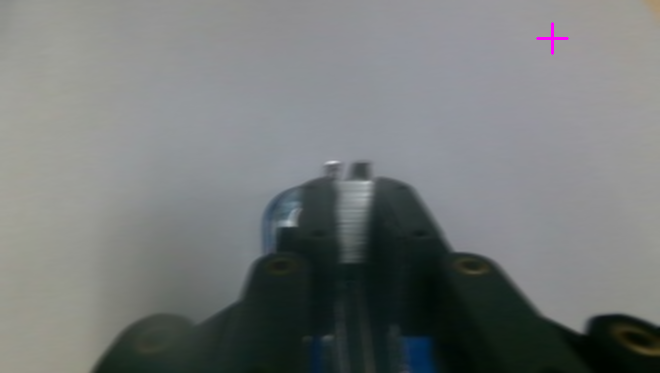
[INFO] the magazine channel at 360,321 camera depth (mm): 91
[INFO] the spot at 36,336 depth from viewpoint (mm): 124
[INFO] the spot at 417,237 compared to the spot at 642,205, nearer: spot at 417,237
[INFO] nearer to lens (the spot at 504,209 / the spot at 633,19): spot at 504,209
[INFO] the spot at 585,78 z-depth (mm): 190
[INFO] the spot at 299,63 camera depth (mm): 183
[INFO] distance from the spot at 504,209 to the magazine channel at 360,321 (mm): 96
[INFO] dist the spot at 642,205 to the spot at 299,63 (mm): 168
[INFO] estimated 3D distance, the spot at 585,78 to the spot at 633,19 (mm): 60
